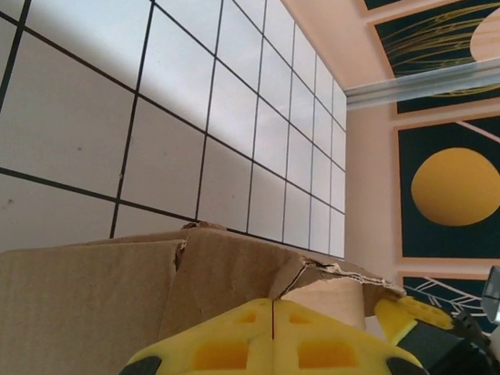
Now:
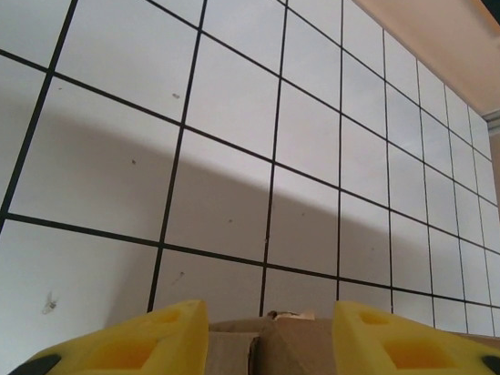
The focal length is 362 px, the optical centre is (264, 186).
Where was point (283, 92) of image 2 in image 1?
[155, 18]
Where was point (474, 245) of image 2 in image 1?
[322, 203]
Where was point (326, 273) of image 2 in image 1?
[184, 215]
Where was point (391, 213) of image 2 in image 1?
[253, 165]
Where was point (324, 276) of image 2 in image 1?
[182, 218]
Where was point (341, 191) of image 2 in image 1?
[207, 136]
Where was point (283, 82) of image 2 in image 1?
[156, 8]
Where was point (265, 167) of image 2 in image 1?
[126, 97]
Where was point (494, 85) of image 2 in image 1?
[356, 63]
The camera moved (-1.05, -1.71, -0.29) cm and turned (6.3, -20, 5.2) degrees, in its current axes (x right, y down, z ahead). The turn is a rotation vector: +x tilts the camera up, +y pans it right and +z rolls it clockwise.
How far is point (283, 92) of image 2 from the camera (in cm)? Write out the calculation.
Match in image 1: (155, 18)
Lens distortion: small
Corrected for the turn = (155, 18) rotated by (-6.3, 20, -5.2) degrees = (275, 75)
Parallax in y = 75 - 92 = -17 px
Pixels from centre = 75 - 186 = -111 px
Depth = (focal length * move down - pixels from centre * move ahead) / parallax = (362 * (-1.71) - (-111) * (-0.29)) / (-17) = (-619.02 - 32.19) / (-17) = -651.21 / (-17) = 38.3 cm
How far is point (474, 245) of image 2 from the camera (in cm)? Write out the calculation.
Match in image 1: (322, 203)
Lens distortion: small
Corrected for the turn = (322, 203) rotated by (-6.3, 20, -5.2) degrees = (471, 236)
Parallax in y = 236 - 245 = -9 px, too small to triangulate
Depth ~ 61.7 cm
